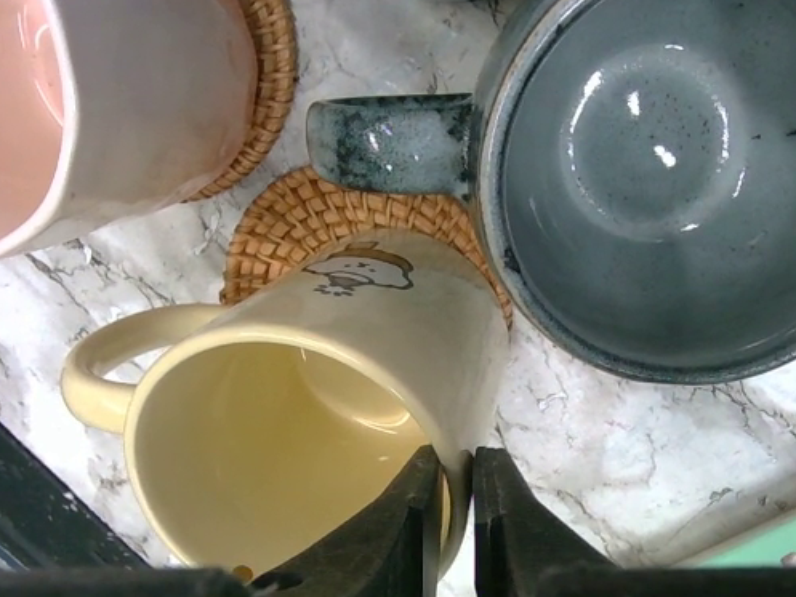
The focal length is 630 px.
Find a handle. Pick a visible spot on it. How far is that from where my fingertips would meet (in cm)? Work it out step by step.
Where the fingertips would meet: pixel (459, 456), depth ≈ 14.9 cm
Handle: pixel (401, 144), depth ≈ 12.4 cm
Ahead = object depth - fingertip depth = 12.4 - 14.9 = -2.5 cm
Right of the fingertips ≈ -1.0 cm
Down from the fingertips ≈ -6.4 cm
Straight-line distance = sqrt(ahead^2 + right^2 + down^2) = sqrt((-2.5)^2 + (-1.0)^2 + (-6.4)^2) = 6.9 cm
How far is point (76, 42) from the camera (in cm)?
11.4
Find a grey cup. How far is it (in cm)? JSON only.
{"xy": [694, 172], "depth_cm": 18.6}
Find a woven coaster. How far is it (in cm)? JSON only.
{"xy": [301, 215], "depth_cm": 21.5}
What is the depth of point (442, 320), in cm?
16.1
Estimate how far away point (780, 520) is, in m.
0.243
